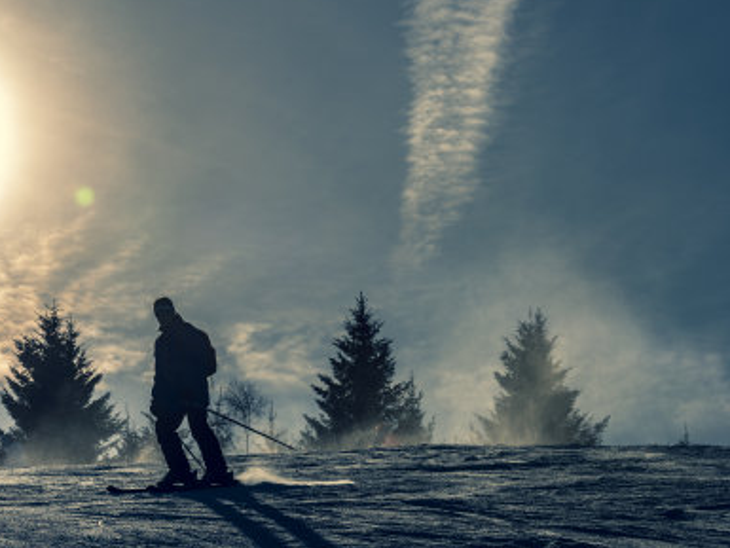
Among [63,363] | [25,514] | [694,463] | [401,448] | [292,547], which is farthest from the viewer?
[63,363]

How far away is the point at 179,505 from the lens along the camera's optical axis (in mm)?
9479

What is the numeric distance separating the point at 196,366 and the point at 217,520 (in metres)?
3.64

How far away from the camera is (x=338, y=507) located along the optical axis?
29.4 feet

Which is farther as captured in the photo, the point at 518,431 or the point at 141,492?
the point at 518,431

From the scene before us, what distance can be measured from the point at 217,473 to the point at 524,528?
4.96 meters

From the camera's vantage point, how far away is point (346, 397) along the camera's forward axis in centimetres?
4260

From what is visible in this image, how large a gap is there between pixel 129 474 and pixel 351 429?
28233 mm

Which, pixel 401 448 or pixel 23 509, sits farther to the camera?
pixel 401 448

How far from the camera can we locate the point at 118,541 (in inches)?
279

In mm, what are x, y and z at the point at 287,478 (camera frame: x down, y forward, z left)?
(2647, 11890, 1010)

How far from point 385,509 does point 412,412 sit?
39981mm

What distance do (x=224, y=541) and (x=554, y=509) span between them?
3.18 m

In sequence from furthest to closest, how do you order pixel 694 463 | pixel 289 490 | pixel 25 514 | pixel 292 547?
pixel 694 463, pixel 289 490, pixel 25 514, pixel 292 547

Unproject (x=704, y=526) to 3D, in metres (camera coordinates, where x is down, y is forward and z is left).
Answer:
(2.04, 7.71, -2.73)

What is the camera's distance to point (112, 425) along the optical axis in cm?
4210

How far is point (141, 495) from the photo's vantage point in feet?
34.5

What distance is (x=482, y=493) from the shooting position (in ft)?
31.9

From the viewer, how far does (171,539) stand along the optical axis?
7.19 m

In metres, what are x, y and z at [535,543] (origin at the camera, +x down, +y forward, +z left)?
(1.96, 6.86, -1.23)

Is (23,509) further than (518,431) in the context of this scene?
No

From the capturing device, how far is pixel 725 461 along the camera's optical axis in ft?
41.6

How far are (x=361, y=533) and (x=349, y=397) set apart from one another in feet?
116
